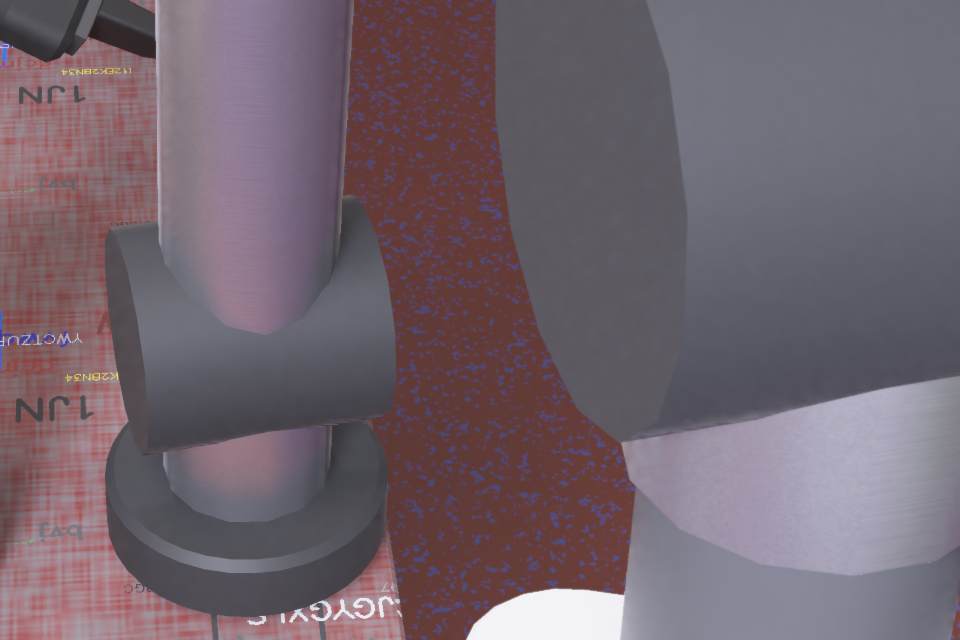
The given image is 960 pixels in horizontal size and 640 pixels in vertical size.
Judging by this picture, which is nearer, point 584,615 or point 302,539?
point 584,615

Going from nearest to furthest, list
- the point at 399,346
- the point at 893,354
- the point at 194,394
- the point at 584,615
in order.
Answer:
the point at 893,354
the point at 584,615
the point at 194,394
the point at 399,346

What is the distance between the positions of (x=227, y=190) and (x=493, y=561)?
4.598 feet

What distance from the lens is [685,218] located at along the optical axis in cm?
35.3

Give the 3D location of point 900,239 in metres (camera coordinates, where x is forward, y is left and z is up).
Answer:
(0.366, -0.064, 0.012)

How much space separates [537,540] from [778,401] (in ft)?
6.30

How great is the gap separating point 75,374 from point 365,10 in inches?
74.06

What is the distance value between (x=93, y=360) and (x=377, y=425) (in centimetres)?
126.1

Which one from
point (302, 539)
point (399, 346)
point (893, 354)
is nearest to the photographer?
point (893, 354)

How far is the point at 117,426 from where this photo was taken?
111.2 cm

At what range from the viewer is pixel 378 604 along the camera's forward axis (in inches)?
40.85

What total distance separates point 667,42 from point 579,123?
43 mm

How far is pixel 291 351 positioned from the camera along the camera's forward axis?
3.133 ft

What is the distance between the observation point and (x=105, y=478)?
1.04 meters

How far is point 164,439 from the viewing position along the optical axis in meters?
0.96

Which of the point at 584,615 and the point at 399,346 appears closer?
the point at 584,615

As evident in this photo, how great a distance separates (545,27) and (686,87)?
5.8cm

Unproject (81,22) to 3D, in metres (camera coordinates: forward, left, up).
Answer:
(1.116, 0.186, 0.139)

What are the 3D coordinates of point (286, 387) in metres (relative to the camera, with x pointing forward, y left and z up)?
(0.962, 0.078, -0.027)

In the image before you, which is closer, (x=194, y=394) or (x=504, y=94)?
(x=504, y=94)

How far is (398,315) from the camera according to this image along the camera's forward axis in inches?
99.69

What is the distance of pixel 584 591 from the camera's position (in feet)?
1.66

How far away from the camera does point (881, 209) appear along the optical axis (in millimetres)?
362
